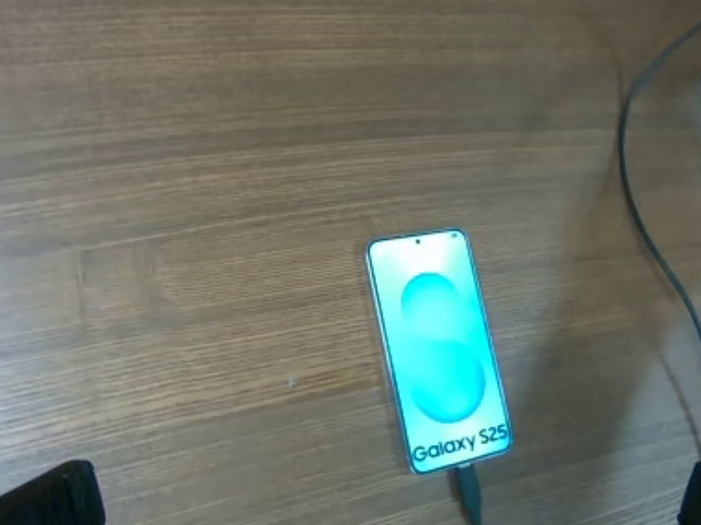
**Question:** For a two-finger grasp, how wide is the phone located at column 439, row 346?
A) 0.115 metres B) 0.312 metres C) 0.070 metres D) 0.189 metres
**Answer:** C) 0.070 metres

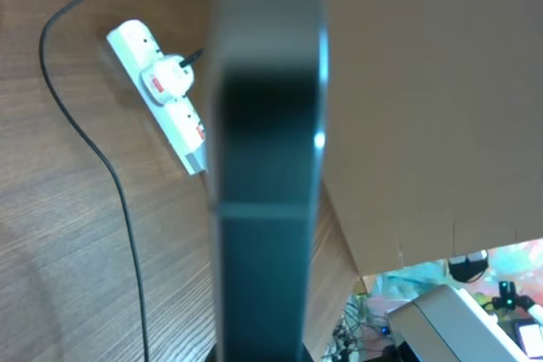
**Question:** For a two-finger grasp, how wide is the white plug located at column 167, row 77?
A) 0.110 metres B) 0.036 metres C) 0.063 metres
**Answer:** C) 0.063 metres

